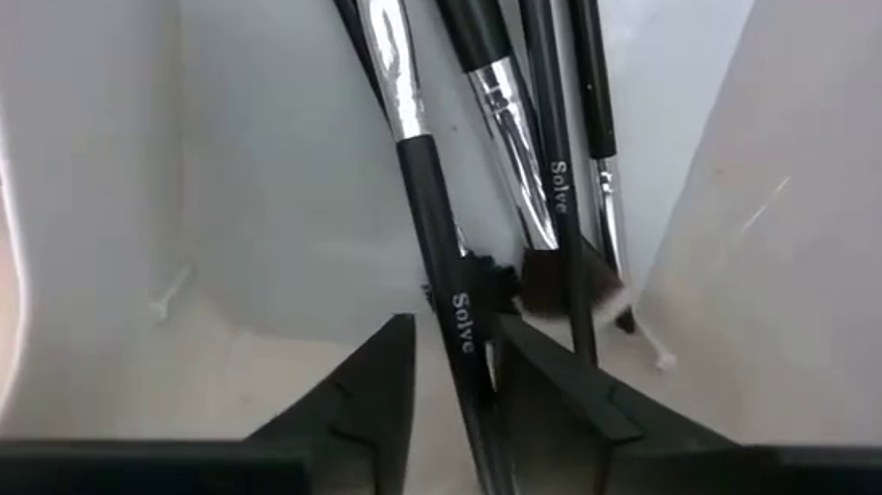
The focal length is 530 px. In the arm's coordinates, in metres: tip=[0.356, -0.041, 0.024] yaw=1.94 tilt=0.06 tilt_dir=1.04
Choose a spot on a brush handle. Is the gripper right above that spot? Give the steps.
Brush handle: pixel (447, 278)
Spot straight below the gripper: (457, 335)
Gap right in the image ≈ -0.003 m
Gap up in the image ≈ 0.014 m
Image right, in the arm's axes = (cos(yaw), sin(yaw)) = (cos(1.94), sin(1.94)) = (-0.361, 0.933)
Image up, in the arm's axes = (-sin(yaw), cos(yaw)) = (-0.933, -0.361)
Move = gap right × image right + gap up × image up = -0.003 × (-0.361, 0.933) + 0.014 × (-0.933, -0.361) = (-0.012, -0.008) m
New position = tip + move = (0.356, -0.041) + (-0.012, -0.008) = (0.344, -0.049) m
Distance to move = √((-0.012)² + (-0.008)²) = 0.014 m
Lined up (within 0.02 m)? 0.014 < 0.02, so yes
